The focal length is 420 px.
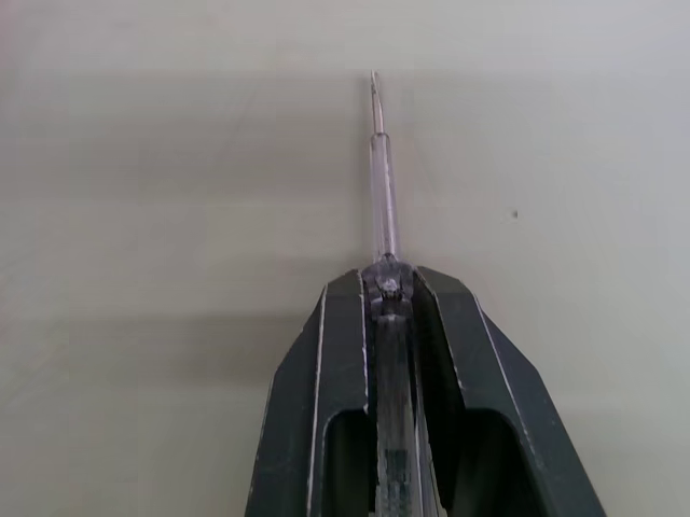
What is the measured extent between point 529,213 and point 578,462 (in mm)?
78

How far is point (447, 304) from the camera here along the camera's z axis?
74mm

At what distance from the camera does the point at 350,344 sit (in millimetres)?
67

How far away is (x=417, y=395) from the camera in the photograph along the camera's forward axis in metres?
0.082

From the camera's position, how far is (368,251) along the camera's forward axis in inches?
4.40

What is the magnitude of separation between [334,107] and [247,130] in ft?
0.093

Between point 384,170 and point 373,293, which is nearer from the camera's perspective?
point 373,293

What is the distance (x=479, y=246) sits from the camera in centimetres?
11.4

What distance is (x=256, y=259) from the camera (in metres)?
0.111

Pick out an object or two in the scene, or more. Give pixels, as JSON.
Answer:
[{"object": "clear thin screwdriver", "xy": [382, 183]}]

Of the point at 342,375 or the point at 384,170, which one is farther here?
the point at 384,170

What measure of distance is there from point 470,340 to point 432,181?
65mm

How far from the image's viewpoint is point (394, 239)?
11.2 cm

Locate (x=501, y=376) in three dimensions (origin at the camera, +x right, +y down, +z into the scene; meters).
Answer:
(0.023, 0.018, 0.063)

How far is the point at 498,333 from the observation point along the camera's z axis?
0.226 ft

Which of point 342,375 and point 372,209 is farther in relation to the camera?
point 372,209

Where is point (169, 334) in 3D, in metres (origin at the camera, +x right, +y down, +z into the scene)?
(-0.042, 0.018, 0.100)

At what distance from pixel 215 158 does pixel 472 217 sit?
0.077 m
